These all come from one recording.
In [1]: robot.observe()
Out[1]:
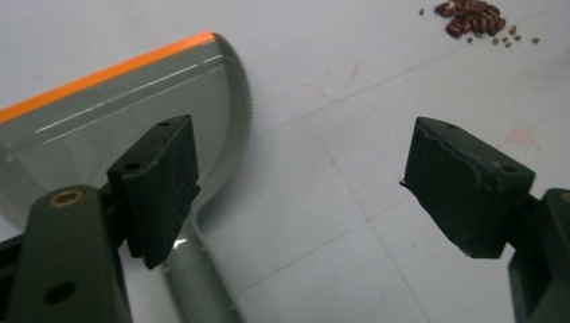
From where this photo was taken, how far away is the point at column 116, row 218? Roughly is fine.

73 mm.

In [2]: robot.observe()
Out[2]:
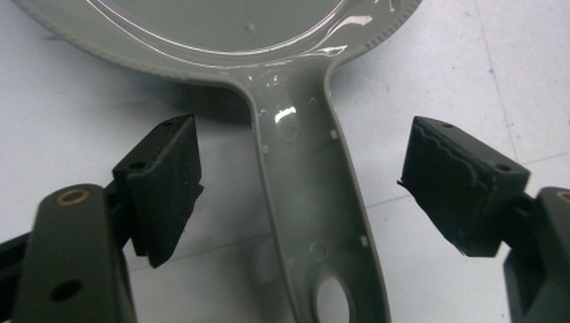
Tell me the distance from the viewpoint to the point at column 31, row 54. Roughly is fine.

112 mm.

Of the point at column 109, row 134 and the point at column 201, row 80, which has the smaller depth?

The point at column 201, row 80.

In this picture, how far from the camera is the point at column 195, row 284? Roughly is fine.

115 mm.

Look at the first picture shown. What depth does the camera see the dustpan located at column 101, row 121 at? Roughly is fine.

218 mm.

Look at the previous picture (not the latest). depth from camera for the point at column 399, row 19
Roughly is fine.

271 mm.

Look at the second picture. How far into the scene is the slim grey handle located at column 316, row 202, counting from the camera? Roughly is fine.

93 mm.

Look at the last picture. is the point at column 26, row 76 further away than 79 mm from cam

Yes.

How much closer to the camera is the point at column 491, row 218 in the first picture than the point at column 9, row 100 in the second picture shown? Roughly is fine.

34 mm.

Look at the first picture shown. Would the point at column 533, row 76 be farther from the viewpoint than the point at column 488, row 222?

Yes.

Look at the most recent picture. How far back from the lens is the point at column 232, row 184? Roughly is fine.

120 mm.

